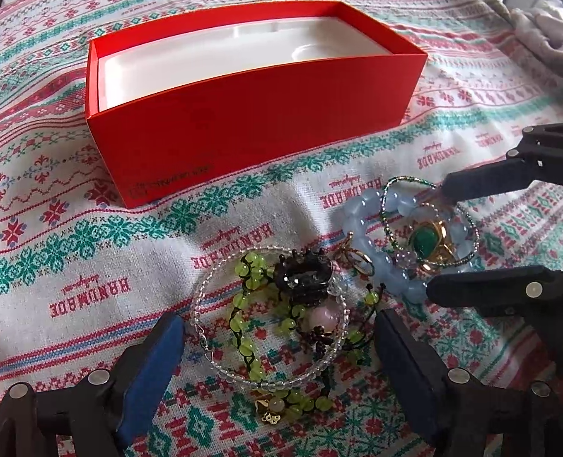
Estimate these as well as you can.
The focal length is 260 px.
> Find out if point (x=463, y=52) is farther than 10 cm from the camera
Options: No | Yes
Yes
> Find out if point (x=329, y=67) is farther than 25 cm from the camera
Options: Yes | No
No
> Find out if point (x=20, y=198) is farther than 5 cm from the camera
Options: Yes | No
Yes
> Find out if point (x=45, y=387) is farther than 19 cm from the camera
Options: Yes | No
No
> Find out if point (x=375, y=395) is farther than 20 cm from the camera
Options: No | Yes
No
